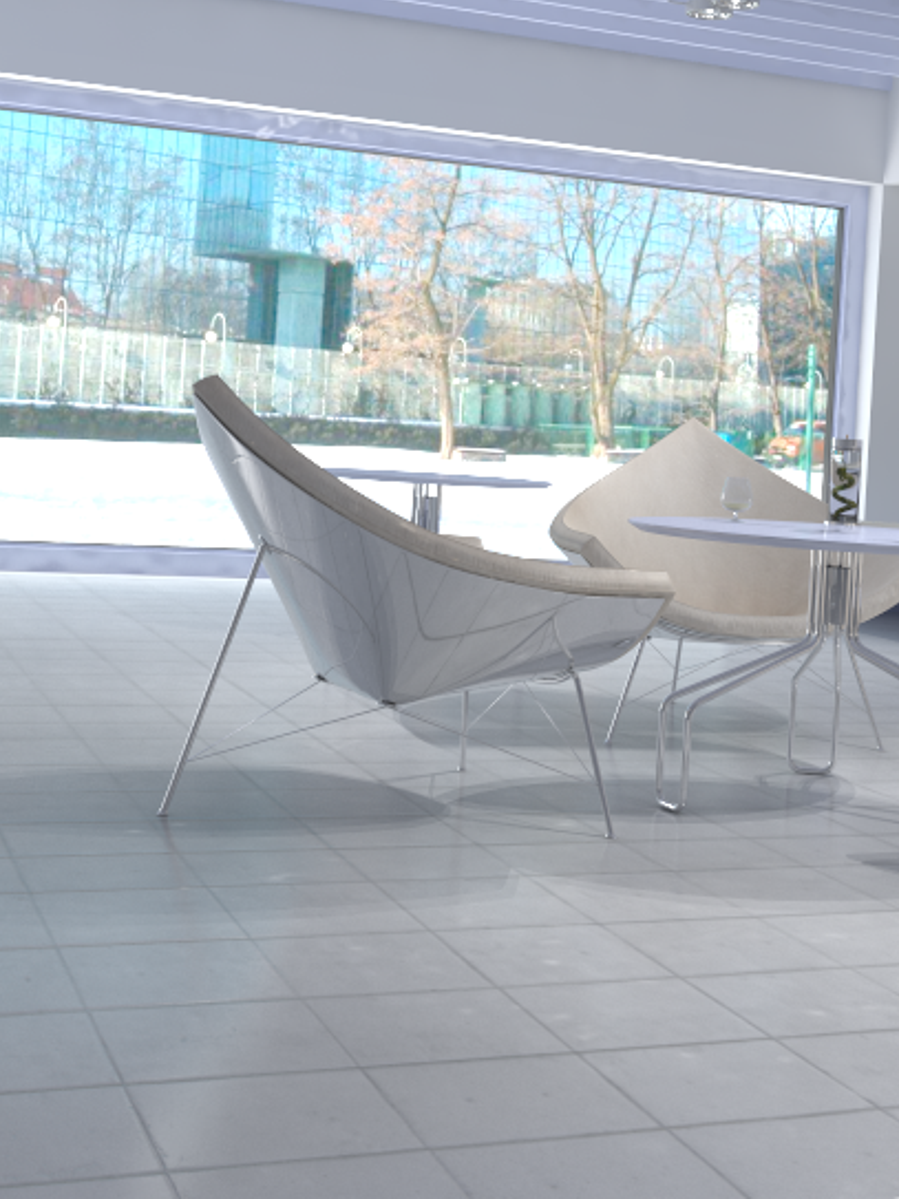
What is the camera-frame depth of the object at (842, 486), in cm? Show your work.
Opposite edges: (845, 436), (844, 524)
Physical size across the view ≈ 17.6 cm
Size in pixels = √((845 - 844)² + (524 - 436)²) = 88 px
Focal length ≈ 1960 px
Distance = focal length · physical size / size in pixels = 1960 · 17.6 / 88 = 392.0 cm
